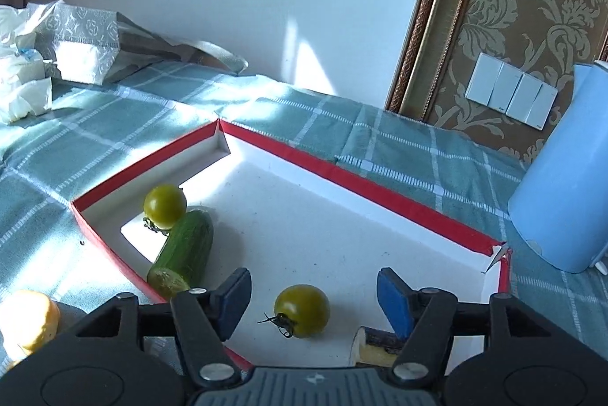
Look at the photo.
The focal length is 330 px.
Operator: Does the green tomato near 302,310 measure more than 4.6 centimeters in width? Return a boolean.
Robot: False
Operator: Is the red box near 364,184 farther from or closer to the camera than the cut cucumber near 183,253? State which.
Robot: Farther.
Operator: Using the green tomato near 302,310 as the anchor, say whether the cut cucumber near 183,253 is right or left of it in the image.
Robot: Left.
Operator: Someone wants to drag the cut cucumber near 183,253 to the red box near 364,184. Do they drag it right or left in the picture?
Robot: Right.
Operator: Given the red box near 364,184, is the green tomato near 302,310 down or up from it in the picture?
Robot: Down.
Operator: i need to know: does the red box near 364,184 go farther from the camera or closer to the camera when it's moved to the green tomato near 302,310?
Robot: Closer.
